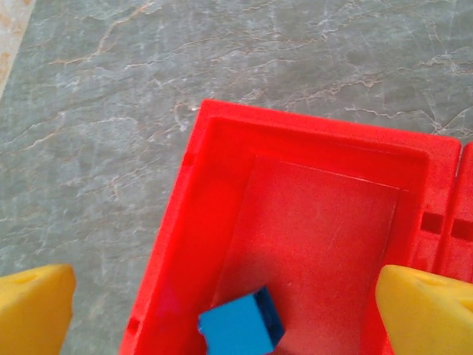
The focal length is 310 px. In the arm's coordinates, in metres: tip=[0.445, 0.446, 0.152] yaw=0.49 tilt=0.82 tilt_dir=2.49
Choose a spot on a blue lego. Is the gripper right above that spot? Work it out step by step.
Blue lego: at (243, 324)
Spot straight below the gripper: (302, 263)
Gap right in the image ≈ -0.030 m
Gap up in the image ≈ -0.034 m
Image right, in the arm's axes = (cos(yaw), sin(yaw)) = (cos(0.49), sin(0.49)) = (0.882, 0.471)
Image up, in the arm's axes = (-sin(yaw), cos(yaw)) = (-0.471, 0.882)
Move = gap right × image right + gap up × image up = -0.030 × (0.882, 0.471) + (-0.034) × (-0.471, 0.882) = (-0.010, -0.044) m
Target = tip + move = (0.445, 0.446) + (-0.010, -0.044) = (0.435, 0.402) m
Distance to move = √((-0.010)² + (-0.044)²) = 0.045 m
Lined up (within 0.02 m)? 0.045 ≥ 0.02, so no
